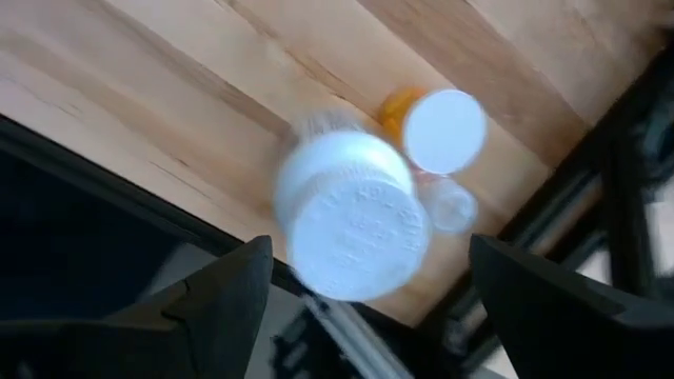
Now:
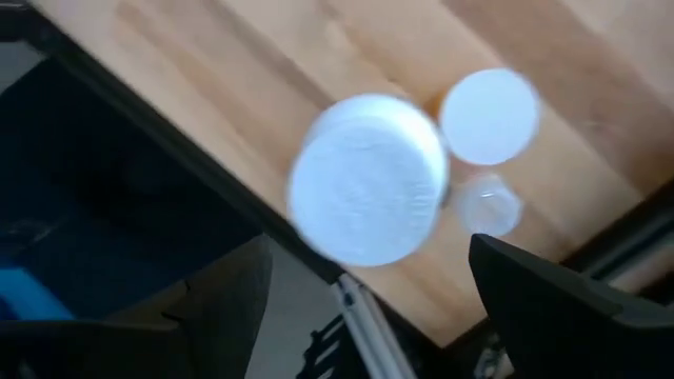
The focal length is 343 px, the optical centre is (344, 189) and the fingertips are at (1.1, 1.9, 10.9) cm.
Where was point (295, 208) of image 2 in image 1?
[296, 260]
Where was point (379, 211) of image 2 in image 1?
[377, 245]
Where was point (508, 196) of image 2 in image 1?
[463, 195]
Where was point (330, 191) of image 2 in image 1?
[330, 241]
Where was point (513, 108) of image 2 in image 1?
[464, 124]
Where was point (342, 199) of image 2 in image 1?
[342, 244]
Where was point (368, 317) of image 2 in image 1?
[346, 319]
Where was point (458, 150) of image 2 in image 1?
[421, 164]
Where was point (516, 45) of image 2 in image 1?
[444, 54]
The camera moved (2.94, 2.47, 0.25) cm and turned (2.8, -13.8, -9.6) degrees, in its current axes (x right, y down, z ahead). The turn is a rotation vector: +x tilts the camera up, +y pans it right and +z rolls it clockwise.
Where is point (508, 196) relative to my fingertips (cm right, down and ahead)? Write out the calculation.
In image 1: (463, 195)
Lens distortion: small
With the camera's turn undone = (463, 195) rotated by (-2.8, 13.8, 9.6) degrees = (562, 243)
Disparity in x = 562 - 508 = 54 px
Pixels from centre = 562 - 344 = 218 px
Depth = (focal length * move right - pixels from centre * move ahead) / disparity = (343 * 2.94 - 218 * 0.25) / 54 = (1008.42 - 54.5) / 54 = 953.92 / 54 = 17.7 cm
Right of the camera = (x - centre x) * depth / focal length = (508 - 344) * 17.7 / 343 = 8.5 cm
Down from the camera = (y - centre y) * depth / focal length = (196 - 189) * 17.7 / 343 = 0.4 cm
Offset = (right, down, depth) - fingertips = (8.5, 0.4, 17.7) - (1.1, 1.9, 10.9) = (7.4, -1.5, 6.8) cm
Between the fingers? no
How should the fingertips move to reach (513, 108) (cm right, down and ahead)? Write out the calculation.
In image 1: (464, 124)
Lens distortion: small
With the camera's turn undone = (464, 124) rotated by (-2.8, 13.8, 9.6) degrees = (575, 165)
Disparity in x = 575 - 513 = 62 px
Pixels from centre = 575 - 344 = 231 px
Depth = (focal length * move right - pixels from centre * move ahead) / disparity = (343 * 2.94 - 231 * 0.25) / 62 = (1008.42 - 57.75) / 62 = 950.67 / 62 = 15.3 cm
Right of the camera = (x - centre x) * depth / focal length = (513 - 344) * 15.3 / 343 = 7.5 cm
Down from the camera = (y - centre y) * depth / focal length = (108 - 189) * 15.3 / 343 = -3.6 cm
Offset = (right, down, depth) - fingertips = (7.5, -3.6, 15.3) - (1.1, 1.9, 10.9) = (6.4, -5.5, 4.4) cm
Between the fingers? no
